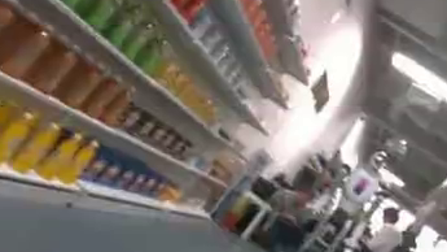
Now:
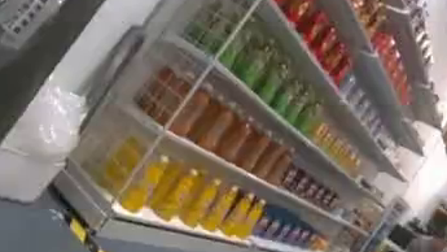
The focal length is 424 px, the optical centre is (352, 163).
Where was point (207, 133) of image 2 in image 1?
[12, 56]
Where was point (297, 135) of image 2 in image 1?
[139, 74]
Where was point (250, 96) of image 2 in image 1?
[74, 21]
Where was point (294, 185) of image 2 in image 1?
[137, 128]
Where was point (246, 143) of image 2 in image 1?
[71, 75]
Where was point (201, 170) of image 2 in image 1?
[5, 101]
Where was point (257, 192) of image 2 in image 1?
[87, 133]
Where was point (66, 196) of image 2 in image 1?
out of view
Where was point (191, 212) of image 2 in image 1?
out of view
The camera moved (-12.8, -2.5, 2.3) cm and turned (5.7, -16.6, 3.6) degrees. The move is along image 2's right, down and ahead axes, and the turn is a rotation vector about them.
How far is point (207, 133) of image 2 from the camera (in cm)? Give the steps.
Match in image 1: (12, 56)
Lens distortion: too large to triangulate
Depth: about 162.3 cm
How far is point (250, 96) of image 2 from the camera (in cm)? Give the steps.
Match in image 1: (74, 21)
Lens distortion: too large to triangulate
Depth: about 165.3 cm
